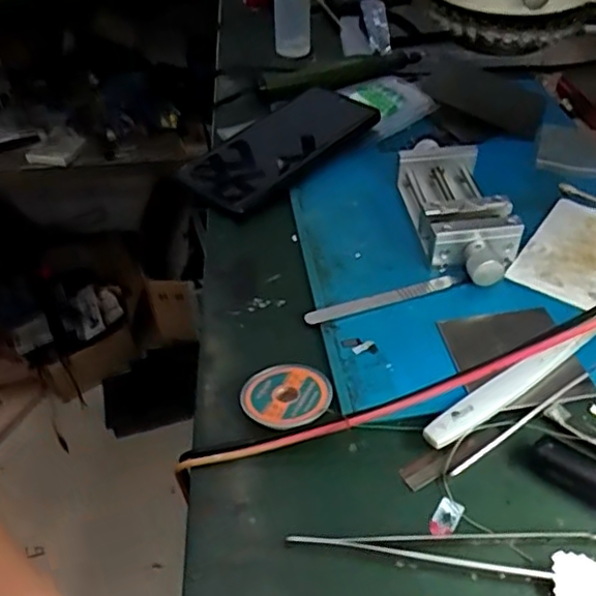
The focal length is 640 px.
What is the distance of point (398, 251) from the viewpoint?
0.42m

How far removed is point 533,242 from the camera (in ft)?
1.37

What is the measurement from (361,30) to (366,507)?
48.7 cm

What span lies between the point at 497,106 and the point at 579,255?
0.23m

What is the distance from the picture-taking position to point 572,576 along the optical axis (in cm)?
25.7

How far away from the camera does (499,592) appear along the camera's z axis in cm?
26.4

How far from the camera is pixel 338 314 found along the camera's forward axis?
1.233 ft

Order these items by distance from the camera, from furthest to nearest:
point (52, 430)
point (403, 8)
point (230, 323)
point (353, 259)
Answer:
point (52, 430), point (403, 8), point (353, 259), point (230, 323)

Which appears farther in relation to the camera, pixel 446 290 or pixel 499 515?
pixel 446 290

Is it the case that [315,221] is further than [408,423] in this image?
Yes

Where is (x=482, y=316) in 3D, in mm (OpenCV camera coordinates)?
(110, 11, 377)

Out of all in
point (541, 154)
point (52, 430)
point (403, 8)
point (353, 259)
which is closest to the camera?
point (353, 259)

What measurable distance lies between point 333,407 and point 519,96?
400mm

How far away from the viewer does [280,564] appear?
0.891 feet

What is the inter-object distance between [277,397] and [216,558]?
8.2 centimetres

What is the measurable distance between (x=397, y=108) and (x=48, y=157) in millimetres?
607

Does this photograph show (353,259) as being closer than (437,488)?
No

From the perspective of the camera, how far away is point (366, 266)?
406 millimetres

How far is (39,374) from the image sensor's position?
1.26m

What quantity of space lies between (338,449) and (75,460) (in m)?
1.08

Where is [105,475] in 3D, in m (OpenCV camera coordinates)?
(-0.381, 0.350, 1.253)

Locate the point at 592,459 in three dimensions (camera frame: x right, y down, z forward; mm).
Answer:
(138, 76, 297)

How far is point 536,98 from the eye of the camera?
57.4 centimetres
